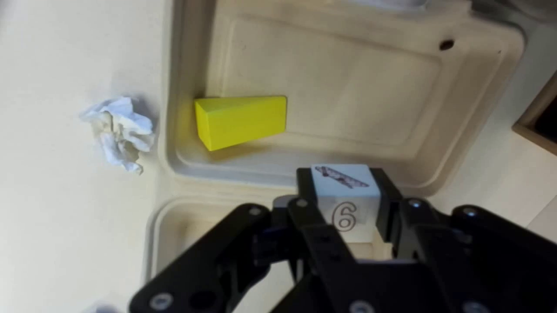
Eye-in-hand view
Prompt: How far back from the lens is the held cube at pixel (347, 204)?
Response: Looks like 14.3 centimetres.

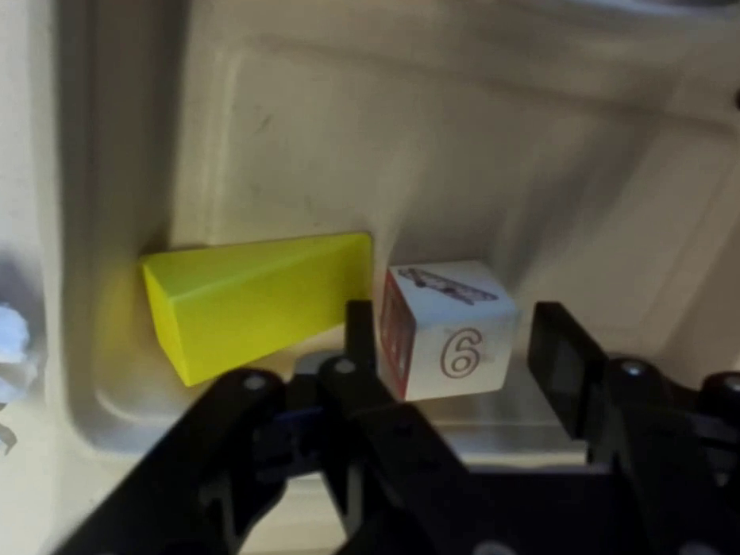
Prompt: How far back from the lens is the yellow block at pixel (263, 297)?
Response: Looks like 15.5 centimetres.

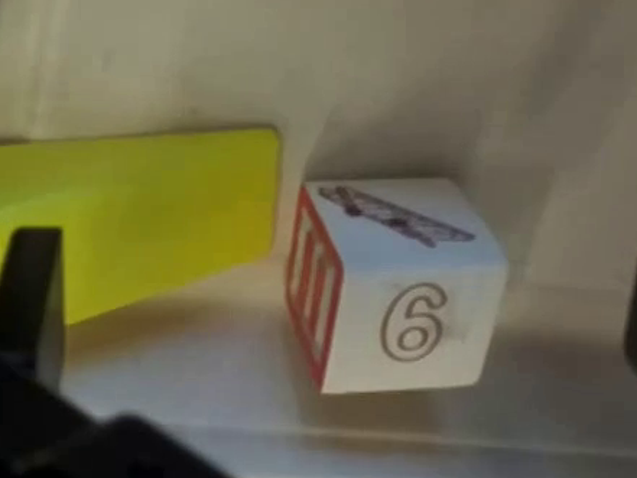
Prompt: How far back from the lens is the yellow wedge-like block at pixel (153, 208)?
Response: Looks like 18.9 centimetres.

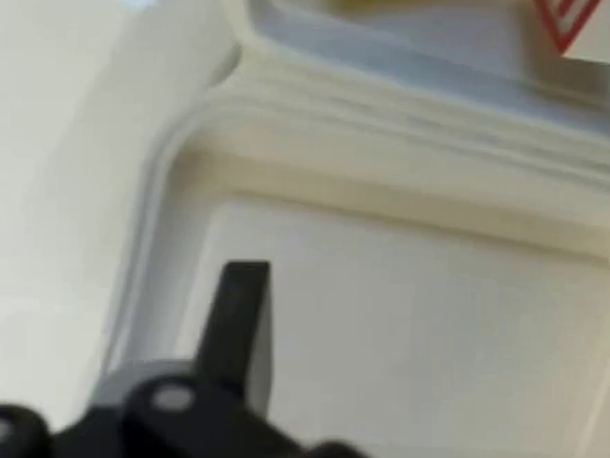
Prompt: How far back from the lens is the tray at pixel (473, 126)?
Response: Looks like 28.3 centimetres.

